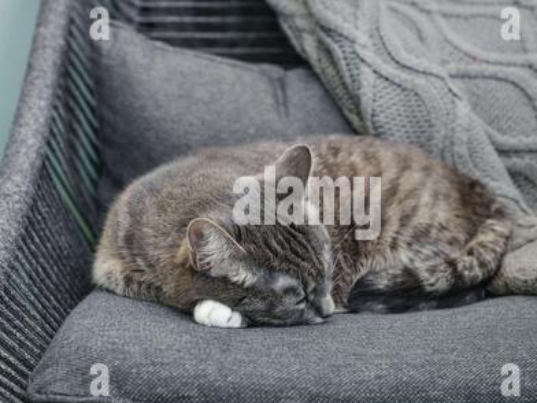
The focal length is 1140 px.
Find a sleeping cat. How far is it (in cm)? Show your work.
Location: (303, 259)
Endpoints: (102, 243), (508, 230)
Size in the image = sqrt((508 - 102)^2 + (243 - 230)^2) = 406 px
Physical size ≈ 40.0 cm
Depth = focal length * physical size / size in the image = 1140 * 40.0 / 406 = 112.3 cm
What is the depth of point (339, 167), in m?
1.207
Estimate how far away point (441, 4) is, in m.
1.312
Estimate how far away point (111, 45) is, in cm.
129.2
